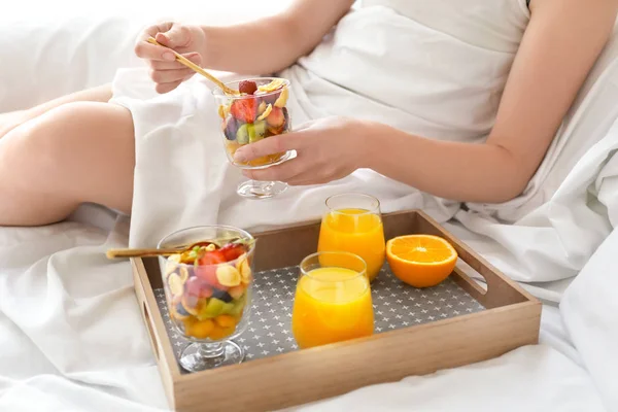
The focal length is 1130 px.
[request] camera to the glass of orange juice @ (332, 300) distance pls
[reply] 1.11 m
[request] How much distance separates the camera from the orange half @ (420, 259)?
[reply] 1.27 m
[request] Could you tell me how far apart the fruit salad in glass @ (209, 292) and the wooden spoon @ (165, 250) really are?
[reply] 0.08 m
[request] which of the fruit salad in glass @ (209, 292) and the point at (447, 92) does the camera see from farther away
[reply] The point at (447, 92)
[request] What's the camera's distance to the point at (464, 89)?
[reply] 1.43 m
